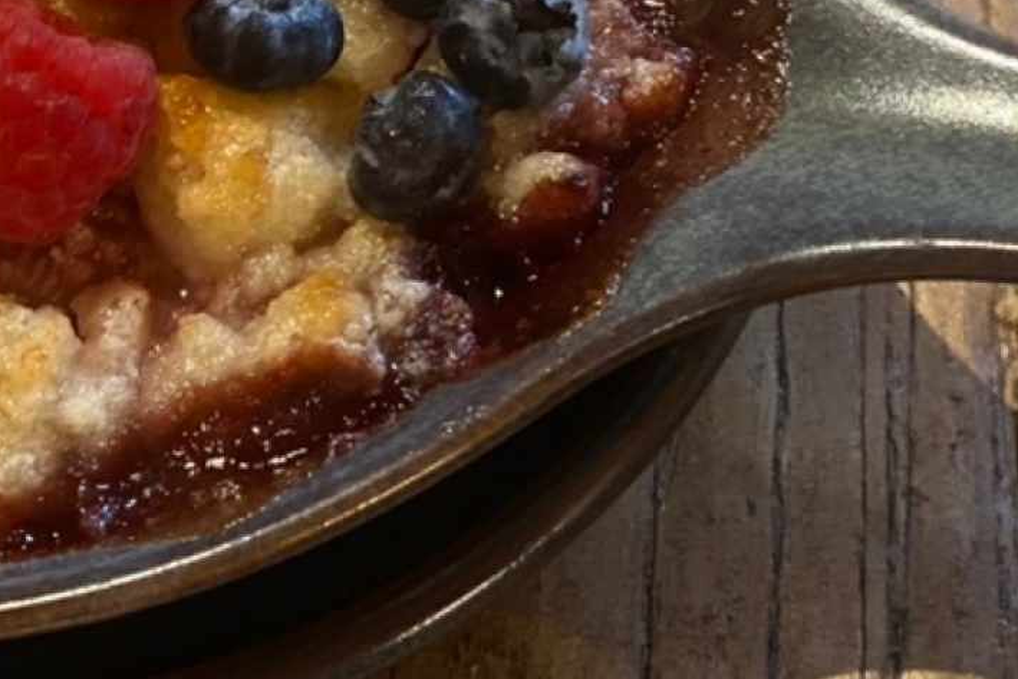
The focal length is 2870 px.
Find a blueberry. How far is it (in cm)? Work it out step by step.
Position in the image: (264, 30)
Opposite edges: (183, 26), (345, 33)
Size in the image = sqrt((345 - 183)**2 + (33 - 26)**2) = 162 px
Physical size ~ 1.5 cm
Distance = focal length * physical size / size in the image = 2870 * 1.5 / 162 = 26.6 cm
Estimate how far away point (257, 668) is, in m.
0.269
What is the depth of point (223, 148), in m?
0.269
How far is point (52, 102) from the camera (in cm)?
25.8
